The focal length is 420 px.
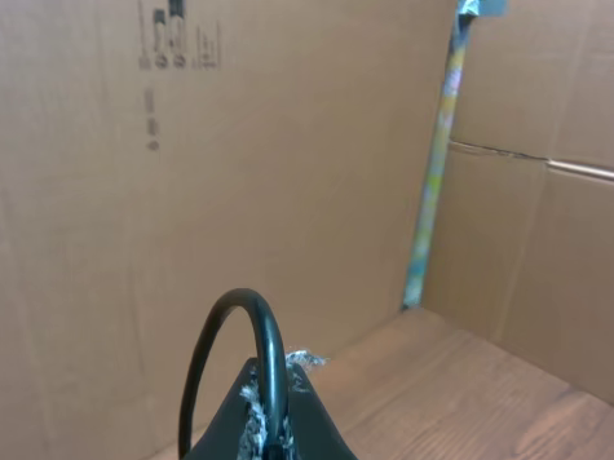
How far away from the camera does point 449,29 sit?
0.864 m

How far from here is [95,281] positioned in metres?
0.530

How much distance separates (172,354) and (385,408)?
16.77 inches

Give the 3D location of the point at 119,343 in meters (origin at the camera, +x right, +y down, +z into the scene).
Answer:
(-0.270, 0.163, 0.585)

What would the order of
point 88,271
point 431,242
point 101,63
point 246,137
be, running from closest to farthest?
point 101,63 < point 88,271 < point 246,137 < point 431,242

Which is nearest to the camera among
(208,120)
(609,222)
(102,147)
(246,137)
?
(102,147)

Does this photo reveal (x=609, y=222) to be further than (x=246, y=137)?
Yes

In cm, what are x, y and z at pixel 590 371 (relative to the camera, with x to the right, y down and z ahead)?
(57.1, 28.6, 87.8)

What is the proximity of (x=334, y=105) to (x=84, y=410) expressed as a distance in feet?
2.007

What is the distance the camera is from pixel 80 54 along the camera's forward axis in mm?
440

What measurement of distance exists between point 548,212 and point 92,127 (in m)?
0.817

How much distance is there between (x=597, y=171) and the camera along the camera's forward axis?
2.527 ft

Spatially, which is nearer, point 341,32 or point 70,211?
point 70,211

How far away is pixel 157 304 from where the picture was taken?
1.990 feet

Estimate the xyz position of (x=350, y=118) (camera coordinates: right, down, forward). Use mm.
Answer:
(77, -199, 756)

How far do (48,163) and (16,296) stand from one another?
0.164m

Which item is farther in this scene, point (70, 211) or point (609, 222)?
point (609, 222)

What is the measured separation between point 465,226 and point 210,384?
658 millimetres

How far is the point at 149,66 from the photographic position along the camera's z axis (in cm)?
49.4

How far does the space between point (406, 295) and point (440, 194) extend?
0.933ft

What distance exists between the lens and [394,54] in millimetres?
780

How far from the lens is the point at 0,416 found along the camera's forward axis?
50.2cm

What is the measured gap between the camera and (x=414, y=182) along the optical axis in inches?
37.99
